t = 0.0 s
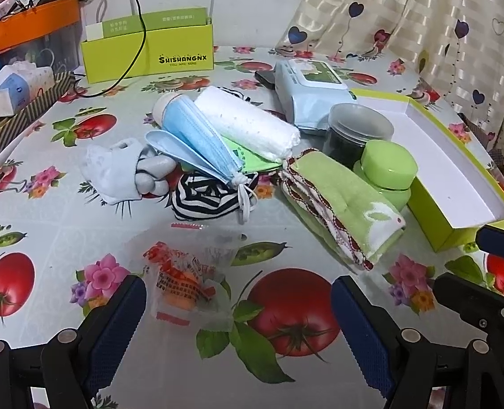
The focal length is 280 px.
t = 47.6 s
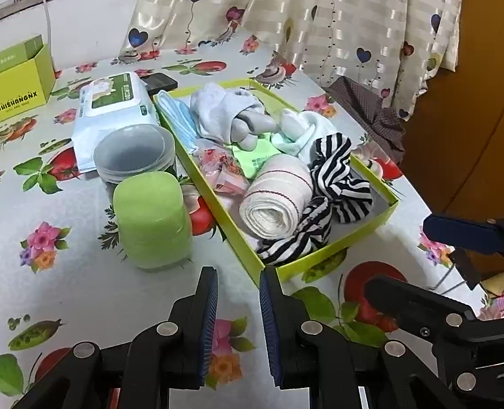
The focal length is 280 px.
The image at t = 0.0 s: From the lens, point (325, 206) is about 201 millimeters away.
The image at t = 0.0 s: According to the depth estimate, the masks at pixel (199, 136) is 208 millimeters from the camera.
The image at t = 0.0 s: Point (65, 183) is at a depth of 251 millimeters.
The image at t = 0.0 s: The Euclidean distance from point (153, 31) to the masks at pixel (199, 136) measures 372 millimeters.
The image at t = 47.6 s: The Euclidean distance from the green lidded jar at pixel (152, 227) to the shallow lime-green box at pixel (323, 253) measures 125 millimeters.
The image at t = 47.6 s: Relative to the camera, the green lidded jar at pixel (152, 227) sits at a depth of 162 millimeters.
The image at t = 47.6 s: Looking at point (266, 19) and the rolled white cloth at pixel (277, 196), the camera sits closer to the rolled white cloth at pixel (277, 196).
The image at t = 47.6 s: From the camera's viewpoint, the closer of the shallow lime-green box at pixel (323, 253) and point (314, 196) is the shallow lime-green box at pixel (323, 253).
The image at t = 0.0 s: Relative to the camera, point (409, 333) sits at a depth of 71 millimeters.
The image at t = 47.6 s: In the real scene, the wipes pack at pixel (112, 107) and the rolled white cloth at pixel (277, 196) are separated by 194 millimeters, point to point.
